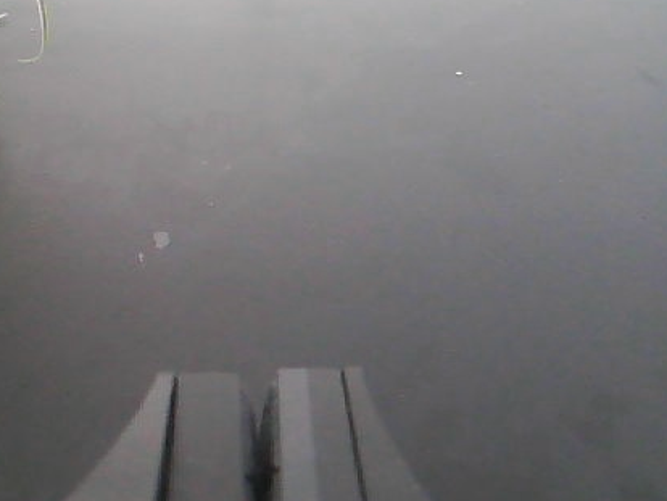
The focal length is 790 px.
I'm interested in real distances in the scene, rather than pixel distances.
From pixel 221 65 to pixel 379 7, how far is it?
0.171 metres

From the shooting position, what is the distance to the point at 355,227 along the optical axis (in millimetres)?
405

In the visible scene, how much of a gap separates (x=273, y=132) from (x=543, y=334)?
21.3cm

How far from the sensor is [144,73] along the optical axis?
55.1 centimetres

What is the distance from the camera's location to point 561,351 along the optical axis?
33.9cm

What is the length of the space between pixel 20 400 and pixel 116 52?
1.147 feet

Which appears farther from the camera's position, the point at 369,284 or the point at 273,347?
the point at 369,284

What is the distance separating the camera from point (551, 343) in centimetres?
34.3

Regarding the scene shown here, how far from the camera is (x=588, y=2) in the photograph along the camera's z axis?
688 millimetres

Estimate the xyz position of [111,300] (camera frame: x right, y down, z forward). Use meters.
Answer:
(-0.099, 0.023, 0.351)

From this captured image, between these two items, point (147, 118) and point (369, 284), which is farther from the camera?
point (147, 118)

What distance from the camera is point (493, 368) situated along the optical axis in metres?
0.329

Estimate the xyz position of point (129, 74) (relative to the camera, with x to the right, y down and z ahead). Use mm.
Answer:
(-143, -124, 547)

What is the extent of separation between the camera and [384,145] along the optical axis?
0.475 metres

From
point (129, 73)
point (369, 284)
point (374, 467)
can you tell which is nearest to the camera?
point (374, 467)

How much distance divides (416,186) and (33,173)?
0.703ft

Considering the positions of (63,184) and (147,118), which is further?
(147,118)

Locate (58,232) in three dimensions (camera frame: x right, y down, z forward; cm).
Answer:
(-13.8, -0.9, 39.0)

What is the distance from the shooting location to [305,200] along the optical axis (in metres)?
0.423

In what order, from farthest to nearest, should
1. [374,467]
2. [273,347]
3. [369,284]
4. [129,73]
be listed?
[129,73] → [369,284] → [273,347] → [374,467]

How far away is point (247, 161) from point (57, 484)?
0.757ft

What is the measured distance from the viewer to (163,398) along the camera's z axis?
0.109m

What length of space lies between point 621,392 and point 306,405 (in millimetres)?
246
